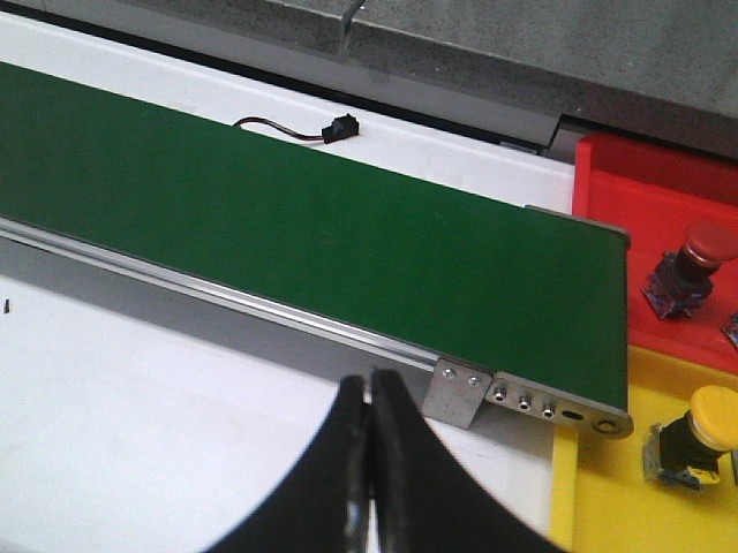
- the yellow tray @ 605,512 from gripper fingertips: 30 cm
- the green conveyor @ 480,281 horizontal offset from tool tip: 7 cm right
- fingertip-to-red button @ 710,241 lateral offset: 24 cm right
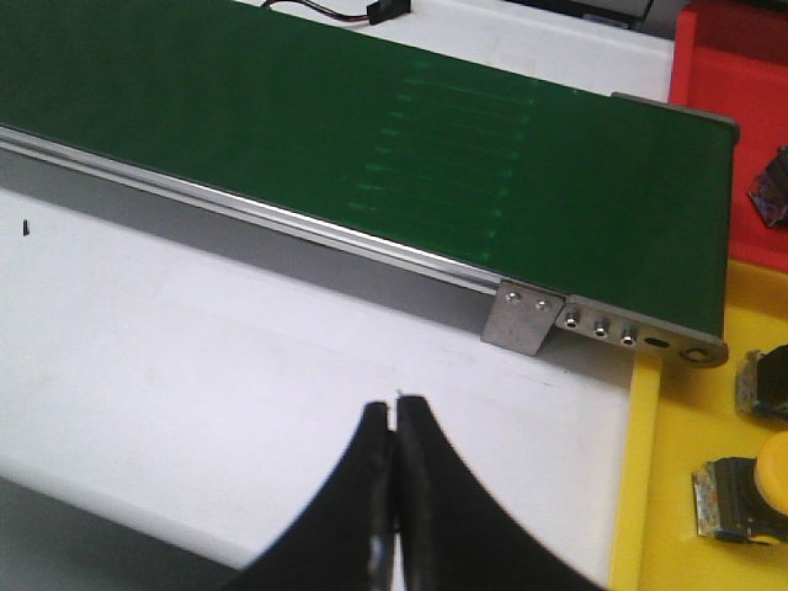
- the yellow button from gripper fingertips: 22 cm
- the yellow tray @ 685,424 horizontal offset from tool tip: 16 cm right
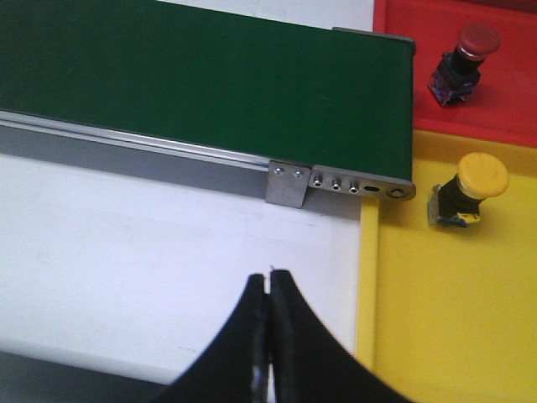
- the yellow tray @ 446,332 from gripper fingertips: 27 cm
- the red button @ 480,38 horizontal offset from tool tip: 19 cm right
